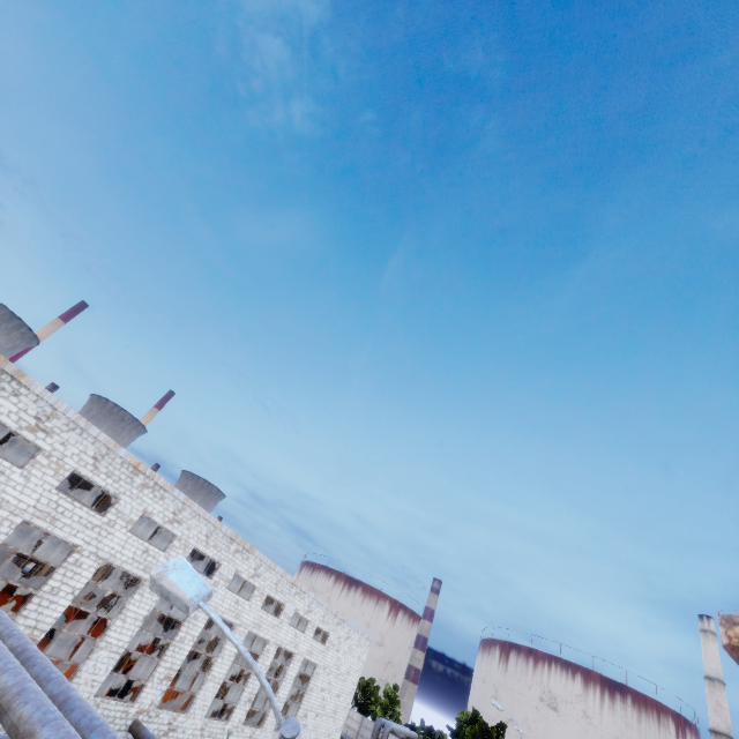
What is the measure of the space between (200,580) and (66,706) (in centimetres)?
522

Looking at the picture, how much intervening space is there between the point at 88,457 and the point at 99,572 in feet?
82.6

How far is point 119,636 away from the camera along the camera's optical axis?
19562 millimetres

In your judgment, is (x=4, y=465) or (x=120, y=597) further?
(x=120, y=597)

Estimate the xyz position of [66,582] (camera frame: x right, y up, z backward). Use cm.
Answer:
(-1430, -1005, -1744)

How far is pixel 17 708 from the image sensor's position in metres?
6.36

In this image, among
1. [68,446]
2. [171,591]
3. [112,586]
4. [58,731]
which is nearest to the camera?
[171,591]

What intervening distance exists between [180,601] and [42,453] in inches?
656

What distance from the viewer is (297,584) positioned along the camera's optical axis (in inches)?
1230

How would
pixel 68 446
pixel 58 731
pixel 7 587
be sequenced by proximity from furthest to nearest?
pixel 7 587
pixel 68 446
pixel 58 731

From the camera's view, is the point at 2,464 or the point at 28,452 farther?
the point at 28,452

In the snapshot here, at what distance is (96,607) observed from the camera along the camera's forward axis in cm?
5025

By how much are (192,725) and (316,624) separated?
12.5 metres

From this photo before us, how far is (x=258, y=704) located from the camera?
1364 inches

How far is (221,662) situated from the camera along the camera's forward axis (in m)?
25.2

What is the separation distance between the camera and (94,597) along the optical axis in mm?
50125

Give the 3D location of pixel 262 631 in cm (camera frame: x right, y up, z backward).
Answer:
(-821, -2011, -2841)

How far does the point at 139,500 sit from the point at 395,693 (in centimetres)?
5621

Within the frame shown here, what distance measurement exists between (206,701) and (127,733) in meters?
5.25

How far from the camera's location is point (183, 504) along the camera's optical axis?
22.3m

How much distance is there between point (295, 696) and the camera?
34094mm

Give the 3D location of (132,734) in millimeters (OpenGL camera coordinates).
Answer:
(-12784, -19689, -19906)

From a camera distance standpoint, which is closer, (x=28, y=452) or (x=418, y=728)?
(x=28, y=452)
